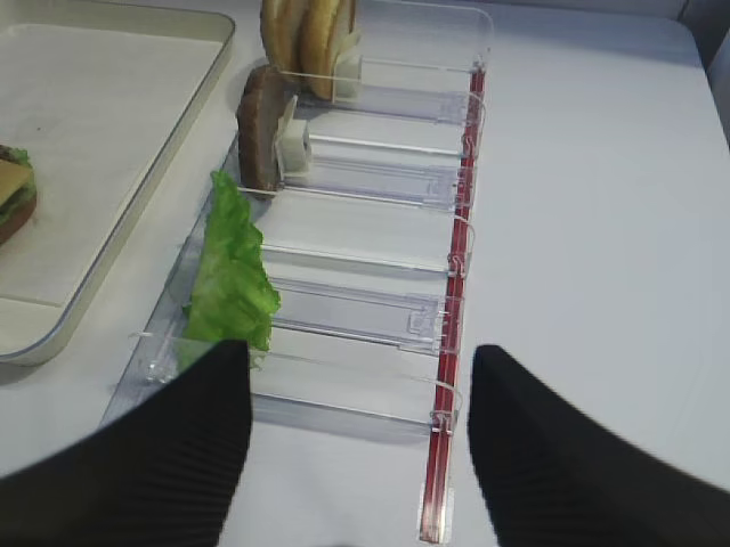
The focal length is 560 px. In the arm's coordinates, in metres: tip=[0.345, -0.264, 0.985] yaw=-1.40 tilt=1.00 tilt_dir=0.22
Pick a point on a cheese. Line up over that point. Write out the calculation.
Cheese: at (14, 176)
Where the gripper would land: (393, 528)
Offset right in the image ≈ -0.238 m
Offset up in the image ≈ 0.203 m
Image right, in the arm's axes = (cos(yaw), sin(yaw)) = (cos(-1.40), sin(-1.40)) = (0.170, -0.985)
Image up, in the arm's axes = (-sin(yaw), cos(yaw)) = (0.985, 0.170)
Move = offset right * image right + offset up * image up = -0.238 * (0.170, -0.985) + 0.203 * (0.985, 0.170) = (0.159, 0.269) m
Goal = tip + move = (0.345, -0.264) + (0.159, 0.269) = (0.504, 0.005) m
Length of the move = sqrt(0.159^2 + 0.269^2) = 0.312 m
Lined up already (within 0.02 m)? 0.312 >= 0.02, so no
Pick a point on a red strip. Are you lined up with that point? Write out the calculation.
Red strip: at (439, 450)
Where the gripper would land: (393, 528)
Offset right in the image ≈ 0.026 m
Offset up in the image ≈ 0.038 m
Image right, in the arm's axes = (cos(yaw), sin(yaw)) = (cos(-1.40), sin(-1.40)) = (0.170, -0.985)
Image up, in the arm's axes = (-sin(yaw), cos(yaw)) = (0.985, 0.170)
Move = offset right * image right + offset up * image up = 0.026 * (0.170, -0.985) + 0.038 * (0.985, 0.170) = (0.042, -0.019) m
Goal = tip + move = (0.345, -0.264) + (0.042, -0.019) = (0.387, -0.283) m
Length of the move = sqrt(0.042^2 + (-0.019)^2) = 0.046 m
Lined up (within 0.02 m)? 0.046 >= 0.02, so no
